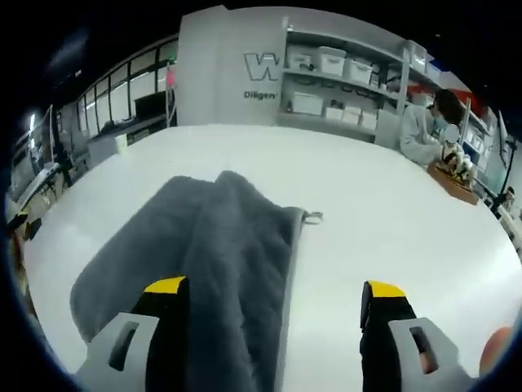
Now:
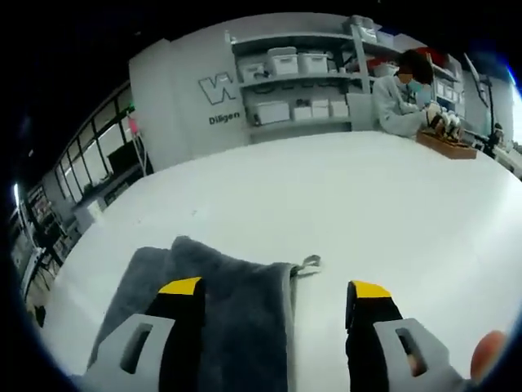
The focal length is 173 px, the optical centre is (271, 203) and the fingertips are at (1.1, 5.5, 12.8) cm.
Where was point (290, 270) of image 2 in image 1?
[302, 214]
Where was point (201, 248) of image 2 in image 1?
[243, 181]
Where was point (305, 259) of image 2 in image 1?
[312, 212]
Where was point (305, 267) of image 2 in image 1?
[311, 216]
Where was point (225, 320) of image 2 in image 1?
[250, 238]
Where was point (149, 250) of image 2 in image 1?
[185, 179]
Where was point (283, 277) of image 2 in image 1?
[296, 216]
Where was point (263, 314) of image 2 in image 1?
[278, 236]
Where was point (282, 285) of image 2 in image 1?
[295, 222]
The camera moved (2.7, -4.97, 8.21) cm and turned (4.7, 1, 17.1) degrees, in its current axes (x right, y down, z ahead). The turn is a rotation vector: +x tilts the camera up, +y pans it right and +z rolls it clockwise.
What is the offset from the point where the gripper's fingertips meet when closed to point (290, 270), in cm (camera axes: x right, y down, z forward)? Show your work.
Same point in image 1: (302, 214)
Lens distortion: too large to triangulate
Depth ≈ 18.8 cm
Right of the camera ≈ 2.3 cm
Down from the camera ≈ 7.7 cm
Offset = (right, down, depth) - fingertips = (2.3, 7.7, 18.8) - (1.1, 5.5, 12.8) = (1.2, 2.2, 6.0) cm
Between the fingers? no
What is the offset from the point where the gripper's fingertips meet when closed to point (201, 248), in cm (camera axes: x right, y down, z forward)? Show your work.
Same point in image 1: (243, 181)
Lens distortion: too large to triangulate
Depth ≈ 18.3 cm
Right of the camera ≈ -8.1 cm
Down from the camera ≈ 5.2 cm
Offset = (right, down, depth) - fingertips = (-8.1, 5.2, 18.3) - (1.1, 5.5, 12.8) = (-9.2, -0.3, 5.5) cm
Between the fingers? no
